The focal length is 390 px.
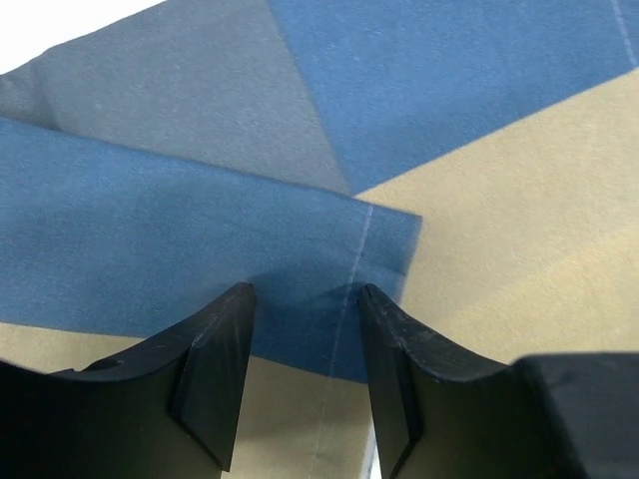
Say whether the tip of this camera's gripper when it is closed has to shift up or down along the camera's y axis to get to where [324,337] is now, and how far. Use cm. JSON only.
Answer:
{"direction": "down", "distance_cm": 1.9}

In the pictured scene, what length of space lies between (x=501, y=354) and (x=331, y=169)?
0.095 meters

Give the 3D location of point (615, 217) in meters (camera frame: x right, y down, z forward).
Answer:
(0.112, -0.011, 0.147)

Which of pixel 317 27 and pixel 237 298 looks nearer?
pixel 237 298

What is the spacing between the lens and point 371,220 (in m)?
0.145

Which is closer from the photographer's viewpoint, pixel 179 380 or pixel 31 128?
pixel 179 380

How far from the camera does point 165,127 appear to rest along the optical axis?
0.142m

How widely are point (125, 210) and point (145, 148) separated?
0.024 meters

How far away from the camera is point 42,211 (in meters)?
0.135

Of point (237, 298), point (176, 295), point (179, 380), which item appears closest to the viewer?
point (179, 380)

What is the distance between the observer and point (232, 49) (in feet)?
0.465

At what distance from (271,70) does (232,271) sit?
0.247 ft

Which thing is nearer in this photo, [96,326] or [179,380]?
[179,380]

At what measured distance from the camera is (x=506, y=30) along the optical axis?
0.144 meters

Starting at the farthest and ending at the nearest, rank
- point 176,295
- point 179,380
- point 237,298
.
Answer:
point 176,295
point 237,298
point 179,380

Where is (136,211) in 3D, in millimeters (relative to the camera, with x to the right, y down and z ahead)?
(-66, -12, 138)

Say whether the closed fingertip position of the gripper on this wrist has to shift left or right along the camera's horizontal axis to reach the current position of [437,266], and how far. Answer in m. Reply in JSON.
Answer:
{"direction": "right", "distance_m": 0.049}

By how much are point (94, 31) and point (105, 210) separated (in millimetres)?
67

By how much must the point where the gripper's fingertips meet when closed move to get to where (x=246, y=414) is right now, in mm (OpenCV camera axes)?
(-24, 50, 2)

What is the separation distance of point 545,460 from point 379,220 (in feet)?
0.383

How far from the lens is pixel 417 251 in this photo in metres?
0.146

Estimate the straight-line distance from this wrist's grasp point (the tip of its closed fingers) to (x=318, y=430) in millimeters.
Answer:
56

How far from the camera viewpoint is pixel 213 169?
14.1 centimetres

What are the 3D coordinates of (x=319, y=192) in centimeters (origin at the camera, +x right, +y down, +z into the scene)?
(-0.1, -2.0, 14.5)

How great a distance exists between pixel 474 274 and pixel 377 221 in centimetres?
4.2

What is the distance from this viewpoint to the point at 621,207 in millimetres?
147

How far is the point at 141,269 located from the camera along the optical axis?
140mm
